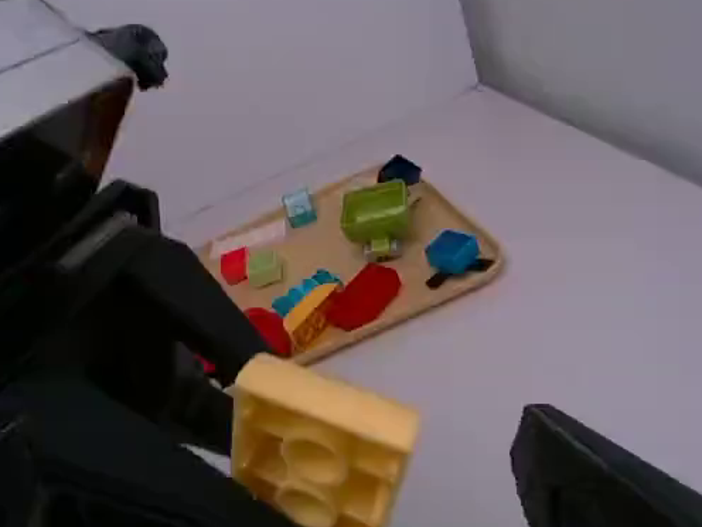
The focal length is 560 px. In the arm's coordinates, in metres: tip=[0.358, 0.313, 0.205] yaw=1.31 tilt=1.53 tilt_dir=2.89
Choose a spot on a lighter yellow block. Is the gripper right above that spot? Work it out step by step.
Lighter yellow block: at (323, 446)
Going straight down, the gripper lands at: (297, 474)
Error right in the picture: about 0.006 m
Error up in the picture: about 0.003 m
Picture right, in the arm's axes = (cos(yaw), sin(yaw)) = (cos(1.31), sin(1.31)) = (0.258, 0.966)
Picture up, in the arm's axes = (-sin(yaw), cos(yaw)) = (-0.966, 0.258)
Move = error right * picture right + error up * picture up = 0.006 * (0.258, 0.966) + 0.003 * (-0.966, 0.258) = (-0.001, 0.007) m
New position = tip + move = (0.358, 0.313) + (-0.001, 0.007) = (0.357, 0.320) m
Distance to move = sqrt((-0.001)^2 + 0.007^2) = 0.007 m
Lined up (within 0.02 m)? 0.007 < 0.02, so yes
